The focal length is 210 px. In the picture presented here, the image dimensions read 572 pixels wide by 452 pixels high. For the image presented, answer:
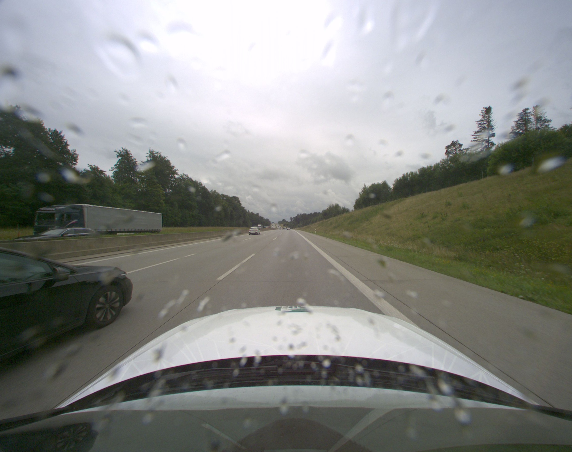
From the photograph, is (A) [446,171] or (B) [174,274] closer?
(B) [174,274]

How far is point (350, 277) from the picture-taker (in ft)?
20.7

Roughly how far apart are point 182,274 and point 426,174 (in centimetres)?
6202

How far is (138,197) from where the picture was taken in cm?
7224

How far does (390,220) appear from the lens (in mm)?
28862

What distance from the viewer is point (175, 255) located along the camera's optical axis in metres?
12.0

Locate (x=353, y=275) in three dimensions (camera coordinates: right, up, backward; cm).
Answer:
(197, -153, -660)

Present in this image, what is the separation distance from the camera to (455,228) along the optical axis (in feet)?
49.0

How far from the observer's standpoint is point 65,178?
4022 centimetres

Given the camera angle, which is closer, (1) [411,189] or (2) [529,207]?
(2) [529,207]

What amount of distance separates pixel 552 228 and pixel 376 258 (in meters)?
7.90

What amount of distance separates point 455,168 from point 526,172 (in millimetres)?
29163

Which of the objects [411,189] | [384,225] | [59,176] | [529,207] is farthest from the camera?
[411,189]

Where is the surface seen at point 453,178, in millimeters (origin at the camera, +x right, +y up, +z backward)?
(35196, 9918, -46145)

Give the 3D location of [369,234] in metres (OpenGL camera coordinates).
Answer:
(9.66, -1.15, -26.17)

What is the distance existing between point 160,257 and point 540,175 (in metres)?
27.6

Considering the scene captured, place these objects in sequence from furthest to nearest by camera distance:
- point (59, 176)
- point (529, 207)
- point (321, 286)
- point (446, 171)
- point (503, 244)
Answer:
point (446, 171) > point (59, 176) > point (529, 207) > point (503, 244) > point (321, 286)

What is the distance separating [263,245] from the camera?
18.0 metres

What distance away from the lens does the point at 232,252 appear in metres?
12.9

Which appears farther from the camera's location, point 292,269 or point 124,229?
point 124,229

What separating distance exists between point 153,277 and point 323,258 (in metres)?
6.58

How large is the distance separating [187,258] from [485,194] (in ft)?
82.7

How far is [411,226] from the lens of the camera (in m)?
20.7
